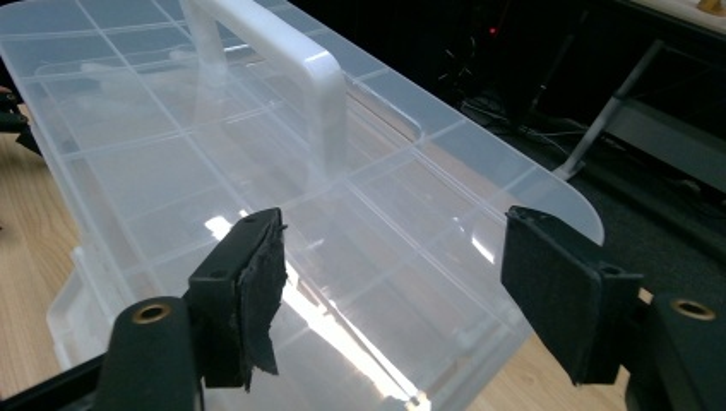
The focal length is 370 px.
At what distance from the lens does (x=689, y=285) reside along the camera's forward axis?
1267 mm

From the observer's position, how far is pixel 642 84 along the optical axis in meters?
1.39

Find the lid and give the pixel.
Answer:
[170, 146]

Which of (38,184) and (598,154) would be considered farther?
(598,154)

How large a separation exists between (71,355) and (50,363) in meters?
0.07

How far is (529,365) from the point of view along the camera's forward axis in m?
0.30

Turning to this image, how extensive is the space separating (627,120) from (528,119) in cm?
54.3

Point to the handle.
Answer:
[276,41]

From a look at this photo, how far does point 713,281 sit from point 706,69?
2.460ft

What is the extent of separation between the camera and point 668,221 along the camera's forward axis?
4.876 ft

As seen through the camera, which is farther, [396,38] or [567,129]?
[567,129]

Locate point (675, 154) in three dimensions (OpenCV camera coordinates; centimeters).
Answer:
(110.6, -17.8, 130.4)

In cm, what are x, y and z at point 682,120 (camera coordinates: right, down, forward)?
(123.1, -32.5, 142.1)

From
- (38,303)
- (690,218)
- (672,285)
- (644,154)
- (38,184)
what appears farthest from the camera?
(644,154)

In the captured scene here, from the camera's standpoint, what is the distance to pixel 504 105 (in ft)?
6.00

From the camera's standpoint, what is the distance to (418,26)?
1.48 m

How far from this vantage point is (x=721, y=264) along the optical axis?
135.7 centimetres

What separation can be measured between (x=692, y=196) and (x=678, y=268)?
0.49 m

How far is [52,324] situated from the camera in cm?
21.6
